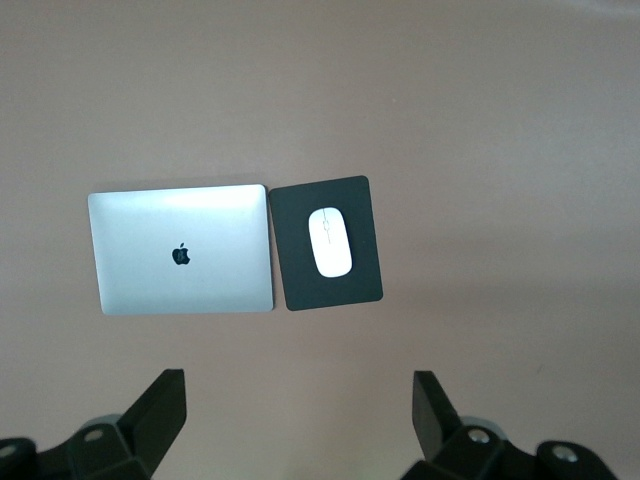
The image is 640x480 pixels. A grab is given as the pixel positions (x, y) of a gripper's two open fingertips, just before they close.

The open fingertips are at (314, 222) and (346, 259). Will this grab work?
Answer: No

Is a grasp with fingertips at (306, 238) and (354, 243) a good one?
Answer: Yes

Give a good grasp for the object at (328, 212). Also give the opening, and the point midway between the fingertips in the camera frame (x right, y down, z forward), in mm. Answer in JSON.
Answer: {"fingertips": [[307, 246], [353, 236]], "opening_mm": 77, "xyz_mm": [12, -4, 637]}

